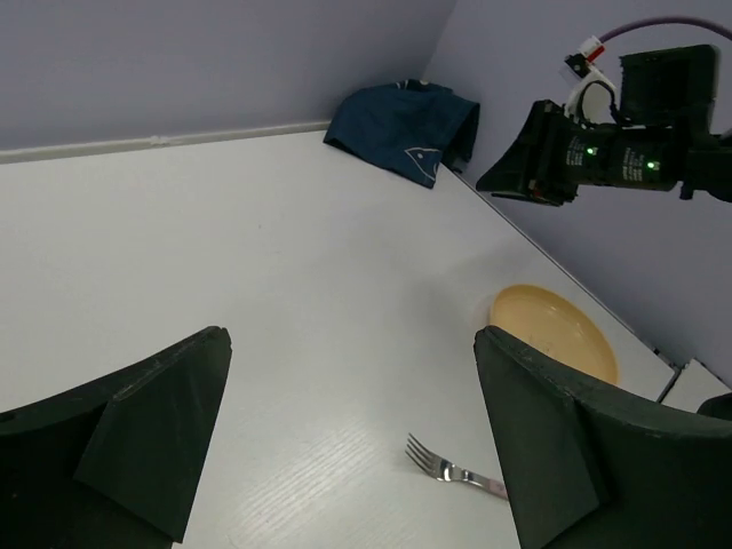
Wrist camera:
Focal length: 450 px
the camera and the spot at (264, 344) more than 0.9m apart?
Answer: no
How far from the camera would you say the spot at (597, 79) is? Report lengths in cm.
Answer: 45.4cm
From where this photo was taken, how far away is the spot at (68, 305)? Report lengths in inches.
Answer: 17.0in
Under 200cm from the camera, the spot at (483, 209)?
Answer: yes
